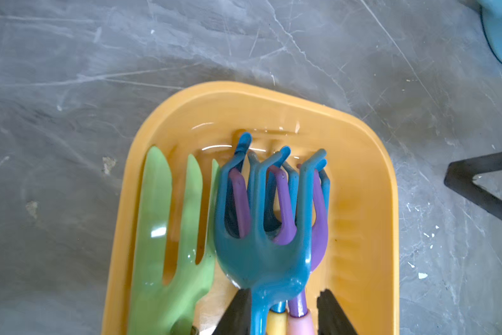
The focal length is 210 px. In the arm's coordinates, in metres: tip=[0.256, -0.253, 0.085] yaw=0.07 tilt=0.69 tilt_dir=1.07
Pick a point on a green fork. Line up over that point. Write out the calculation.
Green fork: at (159, 247)
Going straight down, the gripper lands at: (264, 283)
Gap right in the picture ≈ -0.052 m
Gap up in the picture ≈ 0.022 m
Picture right, in the arm's axes = (cos(yaw), sin(yaw)) = (cos(0.07), sin(0.07)) = (0.998, 0.070)
Picture up, in the arm's axes = (-sin(yaw), cos(yaw)) = (-0.070, 0.998)
Move = gap right × picture right + gap up × picture up = -0.052 × (0.998, 0.070) + 0.022 × (-0.070, 0.998) = (-0.053, 0.018) m
New position = tip + move = (0.256, -0.253) + (-0.053, 0.018) = (0.203, -0.235) m
Length of the move = √((-0.053)² + 0.018²) = 0.056 m
Lined up before moving (within 0.02 m)? 0.056 ≥ 0.02, so no
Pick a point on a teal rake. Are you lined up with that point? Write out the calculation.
Teal rake: at (264, 256)
Going straight down, the gripper lands at: (264, 283)
Gap right in the picture ≈ 0.002 m
Gap up in the picture ≈ 0.013 m
Picture right, in the arm's axes = (cos(yaw), sin(yaw)) = (cos(0.07), sin(0.07)) = (0.998, 0.070)
Picture up, in the arm's axes = (-sin(yaw), cos(yaw)) = (-0.070, 0.998)
Move = gap right × picture right + gap up × picture up = 0.002 × (0.998, 0.070) + 0.013 × (-0.070, 0.998) = (0.001, 0.013) m
New position = tip + move = (0.256, -0.253) + (0.001, 0.013) = (0.257, -0.240) m
Length of the move = √(0.001² + 0.013²) = 0.013 m
Lined up (within 0.02 m)? 0.013 < 0.02, so yes
